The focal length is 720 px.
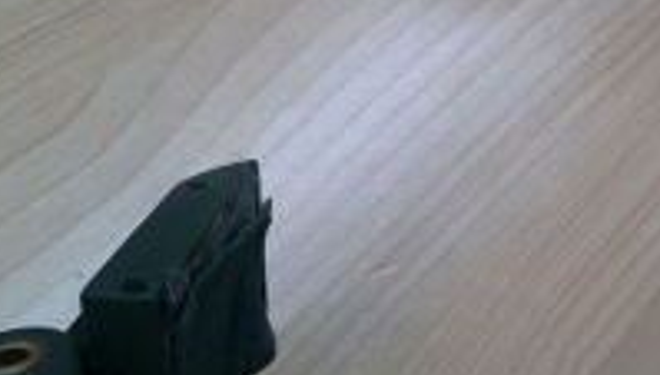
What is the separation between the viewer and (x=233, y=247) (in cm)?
8.9

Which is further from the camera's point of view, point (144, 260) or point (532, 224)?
point (532, 224)

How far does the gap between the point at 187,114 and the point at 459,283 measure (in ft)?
0.229

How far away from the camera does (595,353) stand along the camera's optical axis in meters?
0.149

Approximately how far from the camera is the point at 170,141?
16.0cm

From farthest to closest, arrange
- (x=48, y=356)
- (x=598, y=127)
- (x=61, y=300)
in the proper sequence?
(x=598, y=127), (x=61, y=300), (x=48, y=356)

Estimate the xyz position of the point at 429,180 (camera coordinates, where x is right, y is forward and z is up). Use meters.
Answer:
(0.023, 0.161, 0.001)

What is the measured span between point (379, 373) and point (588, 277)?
5.2 centimetres

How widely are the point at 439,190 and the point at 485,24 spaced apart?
4.7 centimetres

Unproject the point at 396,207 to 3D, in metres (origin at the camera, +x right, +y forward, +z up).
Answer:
(0.015, 0.158, -0.004)

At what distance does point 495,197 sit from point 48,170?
0.096 meters

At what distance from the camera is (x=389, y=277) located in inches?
6.00

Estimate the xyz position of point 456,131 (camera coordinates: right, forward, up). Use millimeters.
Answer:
(30, 166, 13)

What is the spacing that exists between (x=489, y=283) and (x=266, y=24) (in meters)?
0.079

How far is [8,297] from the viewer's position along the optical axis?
0.146 metres

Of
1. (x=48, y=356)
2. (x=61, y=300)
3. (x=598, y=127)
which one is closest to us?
(x=48, y=356)

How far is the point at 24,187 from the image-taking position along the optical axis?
0.505ft

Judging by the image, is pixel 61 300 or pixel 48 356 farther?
pixel 61 300

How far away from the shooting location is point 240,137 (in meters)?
0.161

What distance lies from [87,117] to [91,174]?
1.3cm

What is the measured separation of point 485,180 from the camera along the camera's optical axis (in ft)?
0.532

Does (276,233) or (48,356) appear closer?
(48,356)

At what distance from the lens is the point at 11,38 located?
0.166 meters
